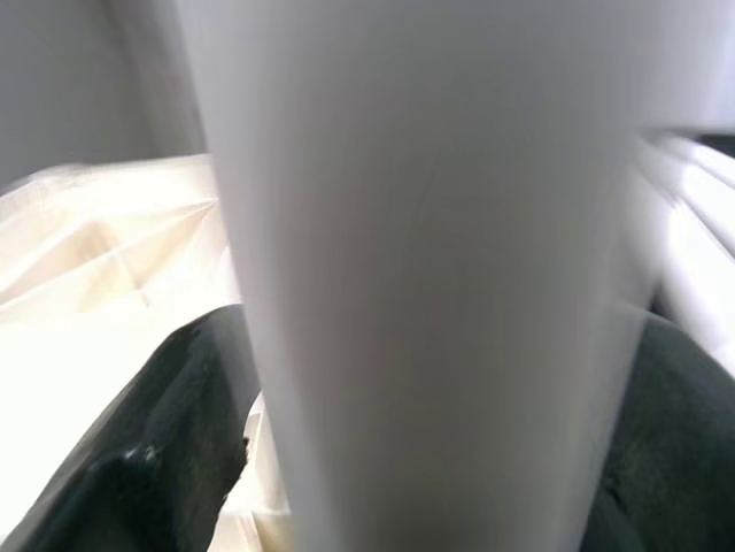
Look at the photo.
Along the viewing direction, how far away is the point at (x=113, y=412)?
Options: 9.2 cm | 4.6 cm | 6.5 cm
6.5 cm
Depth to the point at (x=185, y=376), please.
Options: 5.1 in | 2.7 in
2.7 in
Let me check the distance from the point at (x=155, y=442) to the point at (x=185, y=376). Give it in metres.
0.010 m
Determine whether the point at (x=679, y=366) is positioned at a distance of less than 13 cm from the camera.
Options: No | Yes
Yes
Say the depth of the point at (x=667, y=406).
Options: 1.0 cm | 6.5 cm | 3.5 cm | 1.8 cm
6.5 cm
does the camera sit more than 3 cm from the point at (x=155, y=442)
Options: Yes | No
Yes
